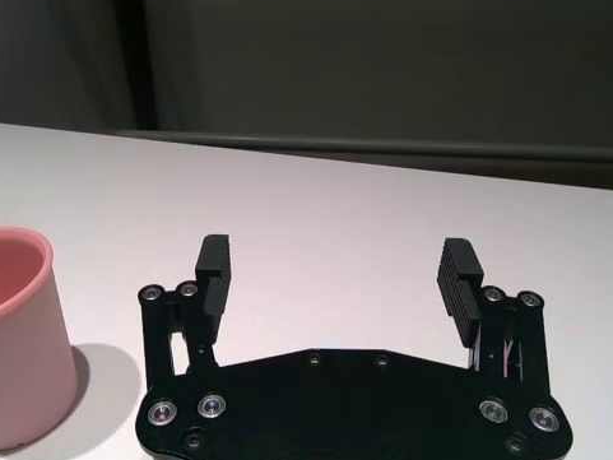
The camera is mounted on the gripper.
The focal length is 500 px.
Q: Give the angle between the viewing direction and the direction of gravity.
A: 54 deg
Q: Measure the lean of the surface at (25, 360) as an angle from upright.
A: 6 deg
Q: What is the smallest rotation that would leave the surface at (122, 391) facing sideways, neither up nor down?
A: 90 deg
